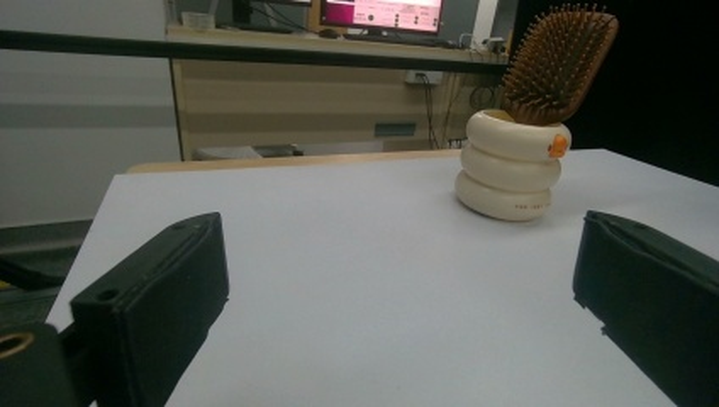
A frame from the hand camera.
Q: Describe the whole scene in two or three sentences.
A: A white tabletop stretches out between two dark gripper jaws, with a cream ringed holder standing towards the back right and a brown paddle hairbrush upright in it. Behind the table there is a desk with a lit, pinkish monitor and some hanging cables.
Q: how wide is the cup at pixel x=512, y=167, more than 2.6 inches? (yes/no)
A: yes
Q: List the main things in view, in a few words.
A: Hairbrush, cream holder, white tabletop, gripper jaws, monitor, desk, cables
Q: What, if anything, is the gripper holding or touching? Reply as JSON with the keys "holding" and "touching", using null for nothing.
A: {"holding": null, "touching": null}
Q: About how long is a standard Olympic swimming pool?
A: 50 metres
